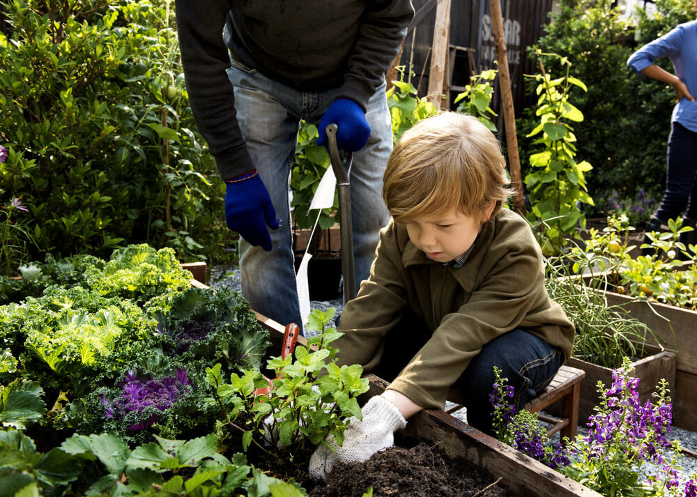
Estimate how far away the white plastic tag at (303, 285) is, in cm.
236.9
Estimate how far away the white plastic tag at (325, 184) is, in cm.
222.3
